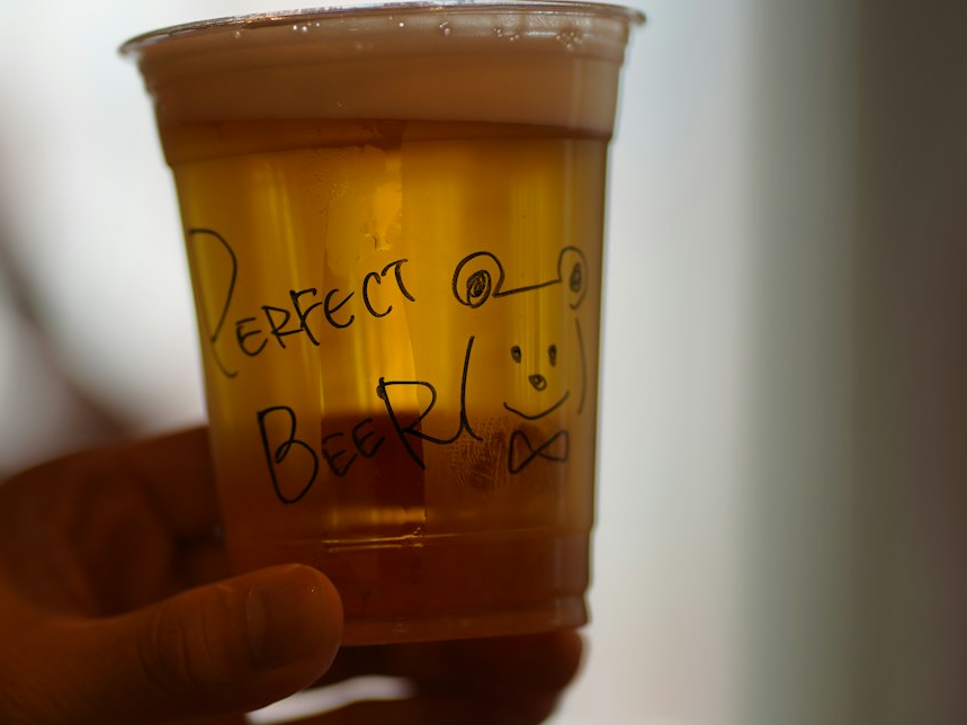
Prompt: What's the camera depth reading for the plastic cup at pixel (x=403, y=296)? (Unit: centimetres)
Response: 41.0

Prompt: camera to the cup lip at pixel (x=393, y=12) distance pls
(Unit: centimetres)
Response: 40.5

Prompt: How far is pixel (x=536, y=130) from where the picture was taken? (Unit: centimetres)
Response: 41.8

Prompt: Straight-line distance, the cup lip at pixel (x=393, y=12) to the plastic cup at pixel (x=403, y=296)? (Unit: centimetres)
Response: 4.9

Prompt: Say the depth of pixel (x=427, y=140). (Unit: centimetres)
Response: 40.8

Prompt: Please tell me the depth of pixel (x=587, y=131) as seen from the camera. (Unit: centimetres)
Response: 43.0

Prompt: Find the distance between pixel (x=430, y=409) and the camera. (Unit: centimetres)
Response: 41.1

